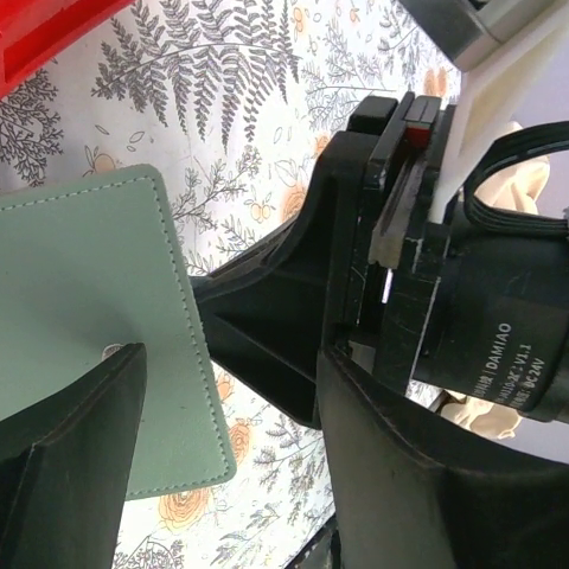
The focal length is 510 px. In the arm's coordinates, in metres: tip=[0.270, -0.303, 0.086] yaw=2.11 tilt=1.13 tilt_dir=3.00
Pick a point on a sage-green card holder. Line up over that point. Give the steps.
Sage-green card holder: at (64, 285)
Where the gripper would land: (67, 325)
Gap right in the picture ≈ -0.028 m
Gap up in the picture ≈ 0.020 m
Picture right, in the arm's axes = (cos(yaw), sin(yaw)) = (cos(2.11), sin(2.11)) = (-0.513, 0.858)
Picture up, in the arm's axes = (-sin(yaw), cos(yaw)) = (-0.858, -0.513)
Move = gap right × picture right + gap up × picture up = -0.028 × (-0.513, 0.858) + 0.020 × (-0.858, -0.513) = (-0.003, -0.034) m
Target = tip + move = (0.270, -0.303) + (-0.003, -0.034) = (0.267, -0.337) m
Length of the move = √((-0.003)² + (-0.034)²) = 0.034 m
Lined up before moving (within 0.02 m)? 0.034 ≥ 0.02, so no
